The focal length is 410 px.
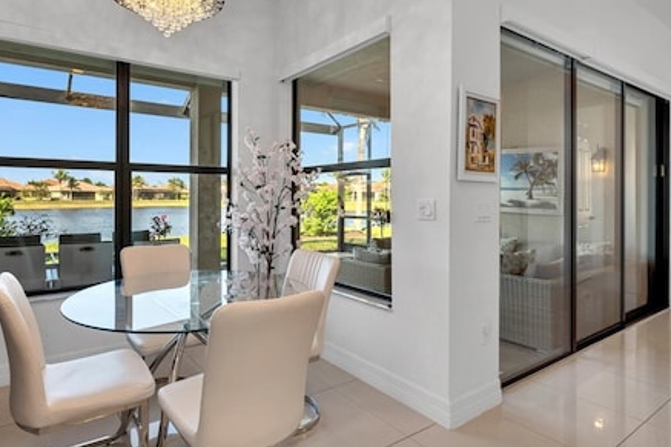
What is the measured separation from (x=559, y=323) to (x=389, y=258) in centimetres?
153

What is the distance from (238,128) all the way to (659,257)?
5026mm

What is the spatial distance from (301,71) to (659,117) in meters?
4.27

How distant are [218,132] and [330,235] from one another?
1.46m

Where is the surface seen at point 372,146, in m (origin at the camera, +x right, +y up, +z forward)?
(0.26, 0.60, 3.16)

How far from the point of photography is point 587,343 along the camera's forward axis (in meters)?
3.87

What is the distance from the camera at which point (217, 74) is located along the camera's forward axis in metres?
3.51

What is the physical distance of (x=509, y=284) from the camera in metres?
3.15

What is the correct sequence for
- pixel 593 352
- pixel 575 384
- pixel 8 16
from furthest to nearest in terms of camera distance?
pixel 593 352
pixel 575 384
pixel 8 16

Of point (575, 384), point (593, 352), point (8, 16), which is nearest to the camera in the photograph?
point (8, 16)

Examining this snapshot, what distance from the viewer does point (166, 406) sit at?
1.56 metres

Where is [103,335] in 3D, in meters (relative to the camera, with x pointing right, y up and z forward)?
(-1.86, -0.89, 3.05)

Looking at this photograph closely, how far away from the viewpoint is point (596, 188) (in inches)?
157

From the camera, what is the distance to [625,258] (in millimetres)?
4462

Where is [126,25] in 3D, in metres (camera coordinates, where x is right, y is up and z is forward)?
(-1.67, 1.58, 2.97)

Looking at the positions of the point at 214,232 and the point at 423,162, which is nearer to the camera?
the point at 423,162

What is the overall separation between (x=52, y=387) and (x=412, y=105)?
243cm

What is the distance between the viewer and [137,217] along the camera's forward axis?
329cm

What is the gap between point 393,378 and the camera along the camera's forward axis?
110 inches

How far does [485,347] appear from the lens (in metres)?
2.73

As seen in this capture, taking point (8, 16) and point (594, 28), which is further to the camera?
point (594, 28)

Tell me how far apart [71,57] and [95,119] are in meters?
0.48

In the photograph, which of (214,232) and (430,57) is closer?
(430,57)
